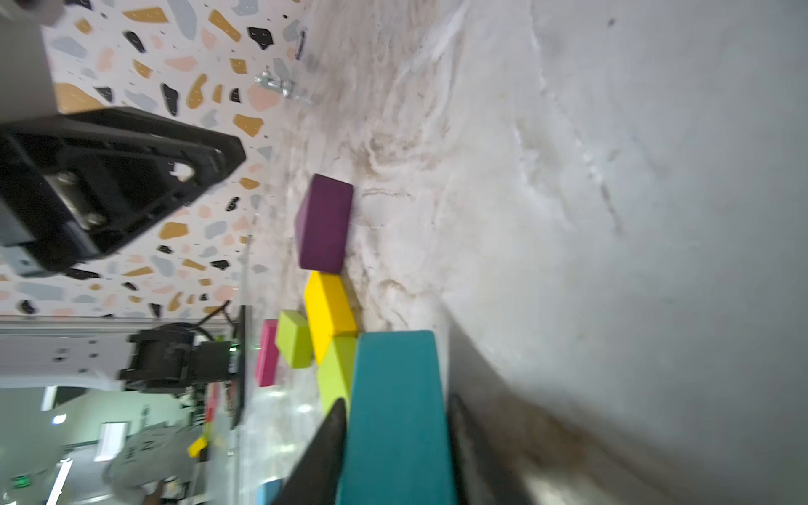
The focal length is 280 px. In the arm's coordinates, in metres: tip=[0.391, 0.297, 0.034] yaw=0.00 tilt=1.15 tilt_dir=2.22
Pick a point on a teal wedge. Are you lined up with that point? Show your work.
Teal wedge: at (396, 362)
Where the gripper would land, going straight down: (400, 412)
Offset right in the picture ≈ 0.005 m
Offset up in the picture ≈ 0.014 m
Picture right, in the arm's axes = (cos(yaw), sin(yaw)) = (cos(0.00), sin(0.00)) = (1.000, 0.000)
Picture up, in the arm's axes = (-sin(yaw), cos(yaw)) = (0.000, 1.000)
Move = offset right × picture right + offset up × picture up = 0.005 × (1.000, 0.000) + 0.014 × (0.000, 1.000) = (0.005, 0.014) m
Goal = tip + move = (0.391, 0.297) + (0.005, 0.014) = (0.396, 0.311) m
Length of the move = √(0.005² + 0.014²) = 0.015 m
Lined up (within 0.02 m)? 0.015 < 0.02, so yes
